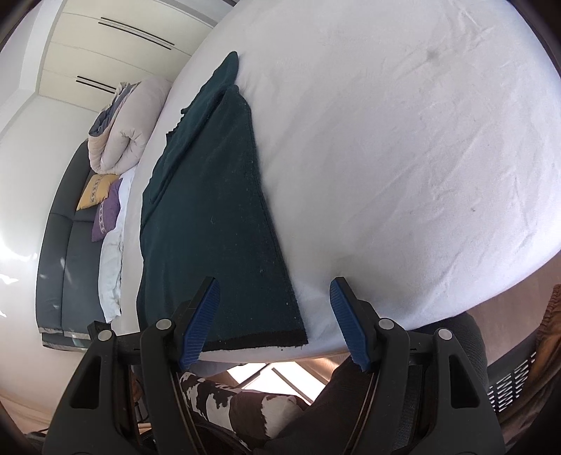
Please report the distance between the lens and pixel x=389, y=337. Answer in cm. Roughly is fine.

7 cm

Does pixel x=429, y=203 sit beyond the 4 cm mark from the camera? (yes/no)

yes

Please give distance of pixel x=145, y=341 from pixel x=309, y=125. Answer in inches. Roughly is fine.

8 in

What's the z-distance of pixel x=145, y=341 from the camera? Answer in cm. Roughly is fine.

6 cm

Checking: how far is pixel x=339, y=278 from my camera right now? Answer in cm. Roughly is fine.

11 cm

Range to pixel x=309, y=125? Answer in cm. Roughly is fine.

18 cm

